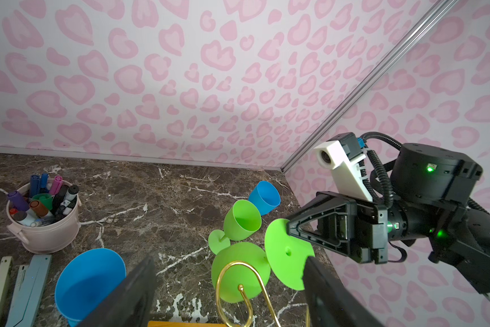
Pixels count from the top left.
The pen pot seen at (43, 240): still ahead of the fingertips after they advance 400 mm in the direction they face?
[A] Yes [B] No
B

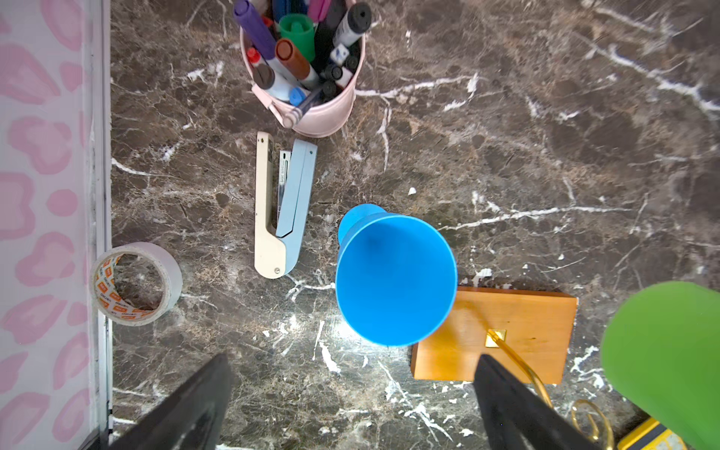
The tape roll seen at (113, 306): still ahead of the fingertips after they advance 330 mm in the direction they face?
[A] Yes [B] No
B

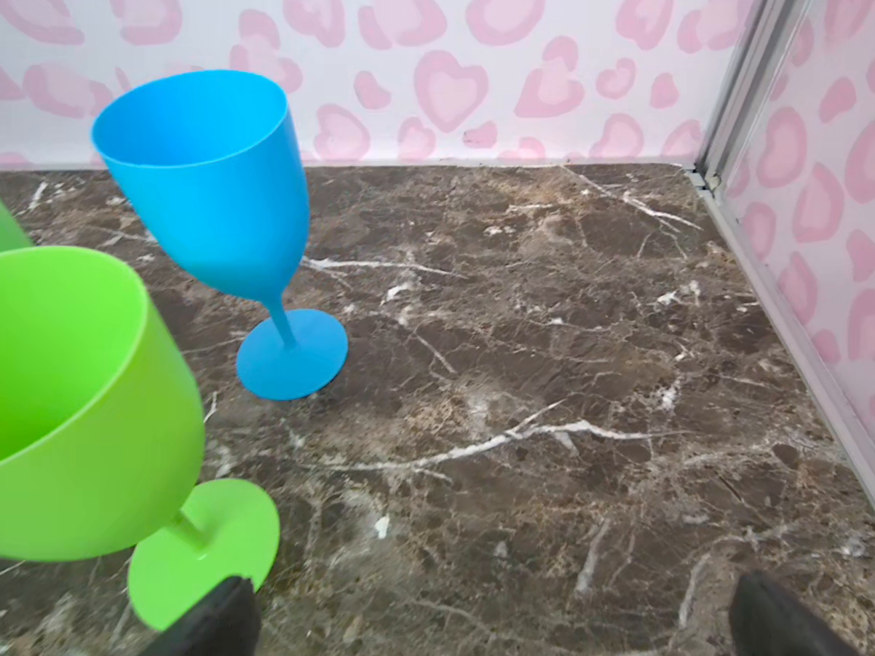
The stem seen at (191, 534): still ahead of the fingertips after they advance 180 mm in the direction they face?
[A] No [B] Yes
A

